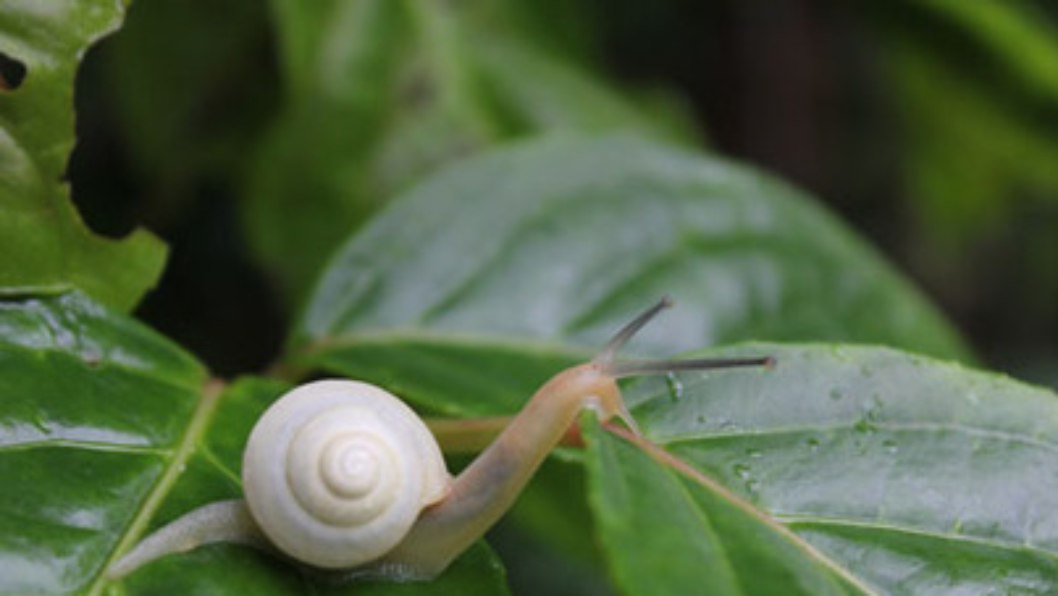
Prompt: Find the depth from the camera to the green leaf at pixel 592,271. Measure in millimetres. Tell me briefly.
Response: Approximately 211 mm.

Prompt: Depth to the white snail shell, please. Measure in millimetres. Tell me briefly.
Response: Approximately 154 mm.

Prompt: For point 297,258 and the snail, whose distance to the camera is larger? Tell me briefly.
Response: Point 297,258 is the more distant one.

